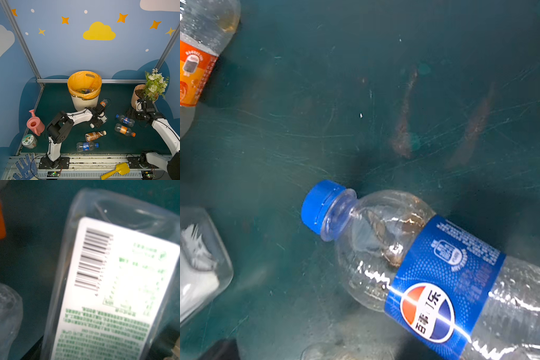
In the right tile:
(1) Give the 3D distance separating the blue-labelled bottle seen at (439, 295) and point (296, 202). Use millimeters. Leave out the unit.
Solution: 134
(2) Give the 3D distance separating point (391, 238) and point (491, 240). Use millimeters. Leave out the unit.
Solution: 69
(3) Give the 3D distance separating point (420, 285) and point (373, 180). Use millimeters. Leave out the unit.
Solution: 89
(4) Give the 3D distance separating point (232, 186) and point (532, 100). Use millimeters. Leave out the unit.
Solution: 223
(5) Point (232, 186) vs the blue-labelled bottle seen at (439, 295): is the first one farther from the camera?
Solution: Yes.
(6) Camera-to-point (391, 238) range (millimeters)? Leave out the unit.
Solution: 180
